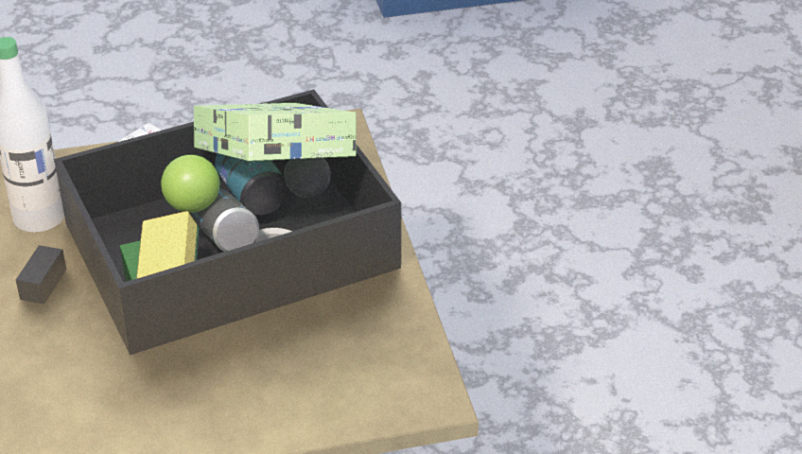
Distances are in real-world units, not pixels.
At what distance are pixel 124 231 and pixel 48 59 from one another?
1603 millimetres

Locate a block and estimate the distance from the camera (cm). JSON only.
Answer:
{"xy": [41, 274], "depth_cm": 202.8}

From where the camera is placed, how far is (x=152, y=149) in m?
2.150

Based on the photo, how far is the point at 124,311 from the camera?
191.4 cm

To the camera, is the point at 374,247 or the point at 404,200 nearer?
the point at 374,247

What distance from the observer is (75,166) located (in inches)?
82.94

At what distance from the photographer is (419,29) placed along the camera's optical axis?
3.740 metres

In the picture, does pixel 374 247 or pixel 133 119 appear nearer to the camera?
pixel 374 247

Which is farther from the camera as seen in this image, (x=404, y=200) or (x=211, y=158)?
(x=404, y=200)

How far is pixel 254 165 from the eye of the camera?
6.945 feet

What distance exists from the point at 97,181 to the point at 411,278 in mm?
477

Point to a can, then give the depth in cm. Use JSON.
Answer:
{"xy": [253, 183], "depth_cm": 209.8}

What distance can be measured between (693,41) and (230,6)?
46.56 inches

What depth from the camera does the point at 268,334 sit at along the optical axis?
1.996 metres

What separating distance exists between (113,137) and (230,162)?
1.315 m

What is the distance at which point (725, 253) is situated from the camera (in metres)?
3.088

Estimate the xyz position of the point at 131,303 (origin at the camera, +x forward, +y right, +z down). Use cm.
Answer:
(191.1, -34.7, 9.8)

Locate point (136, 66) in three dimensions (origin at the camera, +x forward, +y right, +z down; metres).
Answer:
(3.608, -0.644, -0.390)

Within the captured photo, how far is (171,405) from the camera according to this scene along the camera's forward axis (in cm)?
189.6
